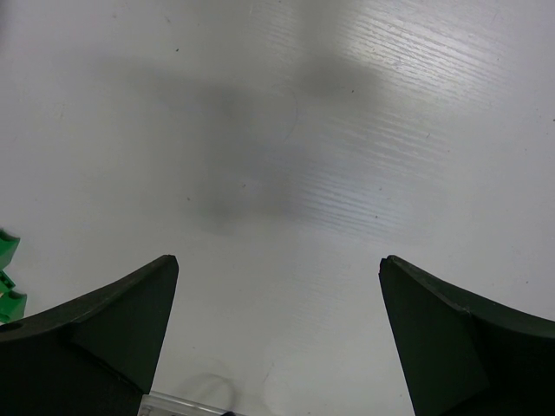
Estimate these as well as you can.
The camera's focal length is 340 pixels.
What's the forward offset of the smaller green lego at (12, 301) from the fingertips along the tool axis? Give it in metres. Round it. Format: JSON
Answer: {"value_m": 0.06}
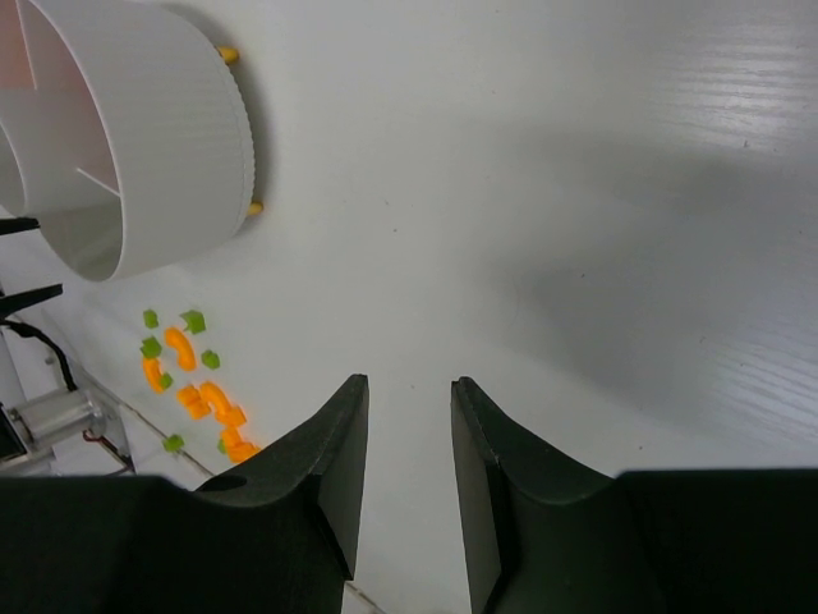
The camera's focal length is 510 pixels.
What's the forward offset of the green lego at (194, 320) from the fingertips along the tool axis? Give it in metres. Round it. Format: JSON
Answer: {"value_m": 0.19}
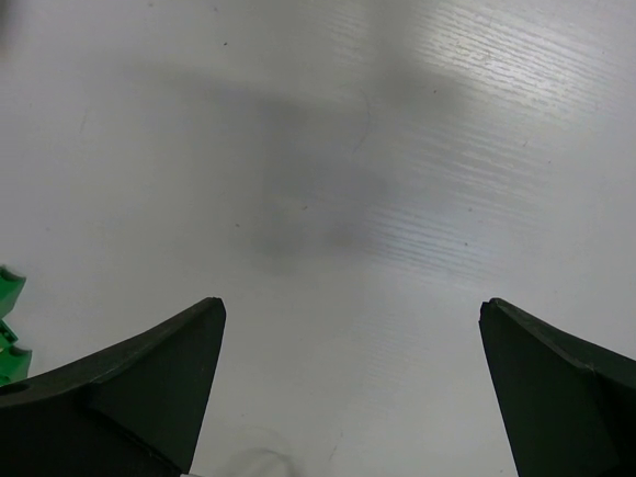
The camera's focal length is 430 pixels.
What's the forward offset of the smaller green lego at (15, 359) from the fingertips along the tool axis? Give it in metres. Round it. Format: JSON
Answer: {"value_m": 0.05}
